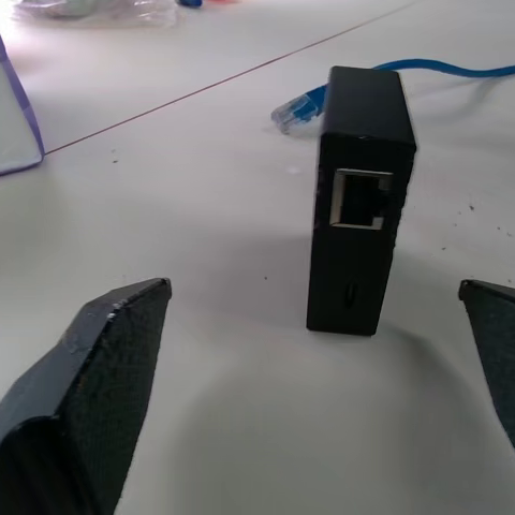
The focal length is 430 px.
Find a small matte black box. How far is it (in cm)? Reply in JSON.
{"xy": [368, 147], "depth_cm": 8.2}
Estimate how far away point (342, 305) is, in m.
0.107
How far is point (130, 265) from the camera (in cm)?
12.8
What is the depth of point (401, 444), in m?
0.088
